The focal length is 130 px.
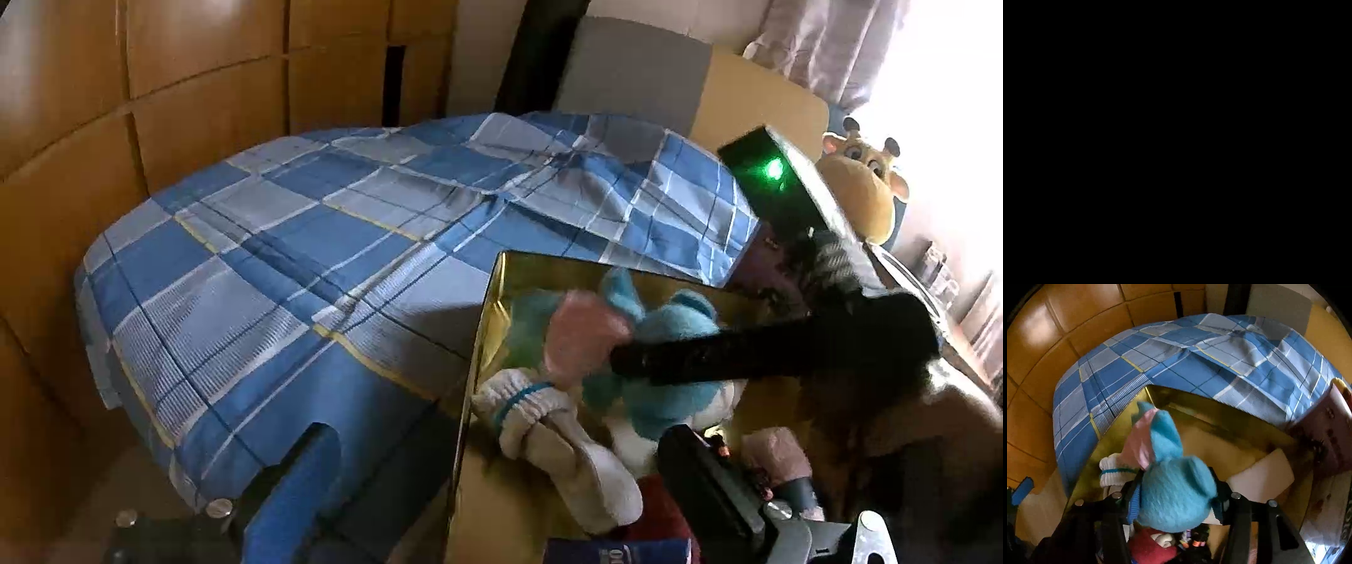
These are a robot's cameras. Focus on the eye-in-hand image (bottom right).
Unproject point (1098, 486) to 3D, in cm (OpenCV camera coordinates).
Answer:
(-12.4, 8.2, 17.1)

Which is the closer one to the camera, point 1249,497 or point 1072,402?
point 1249,497

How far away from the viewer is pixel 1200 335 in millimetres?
342

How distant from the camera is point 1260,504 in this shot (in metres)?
0.07

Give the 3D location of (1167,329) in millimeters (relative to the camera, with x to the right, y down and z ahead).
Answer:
(-37, -430, 413)

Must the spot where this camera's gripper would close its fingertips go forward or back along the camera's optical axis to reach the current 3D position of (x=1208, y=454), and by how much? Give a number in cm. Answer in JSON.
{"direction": "forward", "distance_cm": 5.0}

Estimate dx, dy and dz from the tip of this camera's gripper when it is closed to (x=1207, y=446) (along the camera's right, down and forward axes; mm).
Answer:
(42, -18, 55)

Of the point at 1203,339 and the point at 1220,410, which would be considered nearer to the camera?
the point at 1220,410

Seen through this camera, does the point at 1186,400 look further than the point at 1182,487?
Yes

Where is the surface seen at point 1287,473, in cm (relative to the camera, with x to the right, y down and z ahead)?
(14.9, 5.3, 12.6)

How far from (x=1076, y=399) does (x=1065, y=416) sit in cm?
5.9

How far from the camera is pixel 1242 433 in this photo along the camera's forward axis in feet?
0.56

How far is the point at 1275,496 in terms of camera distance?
0.391 feet

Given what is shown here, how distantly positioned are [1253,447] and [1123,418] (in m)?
0.20

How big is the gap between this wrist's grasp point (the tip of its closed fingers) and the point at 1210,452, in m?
0.07

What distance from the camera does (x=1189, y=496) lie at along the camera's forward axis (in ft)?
0.27

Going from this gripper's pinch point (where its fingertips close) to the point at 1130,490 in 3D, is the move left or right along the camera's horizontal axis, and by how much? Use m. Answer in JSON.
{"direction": "left", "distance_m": 0.033}

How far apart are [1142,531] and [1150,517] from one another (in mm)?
68

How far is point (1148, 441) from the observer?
11.3 cm

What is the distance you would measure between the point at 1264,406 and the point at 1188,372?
0.17 meters

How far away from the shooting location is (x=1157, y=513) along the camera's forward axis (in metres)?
0.08

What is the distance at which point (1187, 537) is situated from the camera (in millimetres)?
108

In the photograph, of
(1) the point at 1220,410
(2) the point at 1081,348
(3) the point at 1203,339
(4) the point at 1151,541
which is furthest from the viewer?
(2) the point at 1081,348

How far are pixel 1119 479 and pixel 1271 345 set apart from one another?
0.52 meters

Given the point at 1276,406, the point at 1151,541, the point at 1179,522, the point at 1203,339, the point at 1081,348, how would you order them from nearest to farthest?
the point at 1179,522
the point at 1151,541
the point at 1276,406
the point at 1203,339
the point at 1081,348

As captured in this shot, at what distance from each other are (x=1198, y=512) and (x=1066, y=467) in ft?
0.91

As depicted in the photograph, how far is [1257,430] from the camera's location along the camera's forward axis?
0.494 ft
